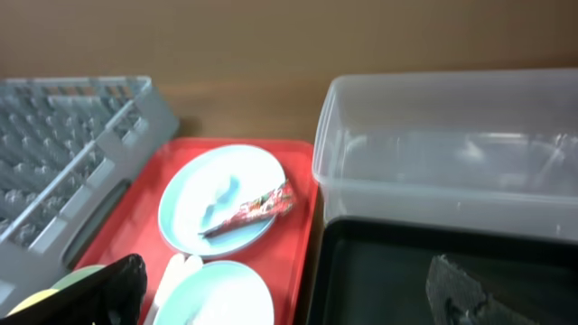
Input: Estimate how far the pale blue round plate at (241, 166) sits to the left or right of the gripper tips. (Unit: centimeters)
Output: Left by 7.1 cm.
Input: In this wrist-cam shot, is the red plastic serving tray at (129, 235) on the left or the right side of the fingers?
Output: Left.
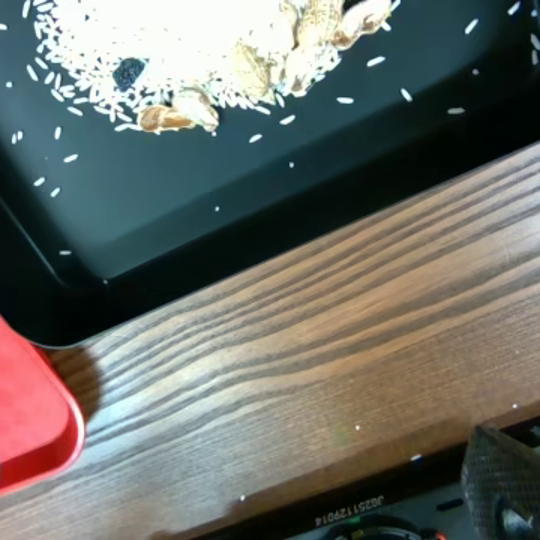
Input: Estimate how far the black tray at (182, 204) sits to the left or right of the gripper tips. (Unit: centimeters)
Output: Left by 2.4 cm.
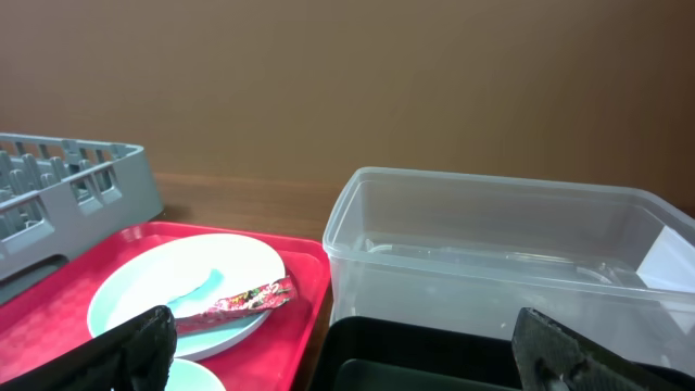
Input: Estimate how far the red plastic serving tray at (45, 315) sits to the left or right of the gripper tips. (Unit: centimeters)
Output: Left by 29.7 cm.
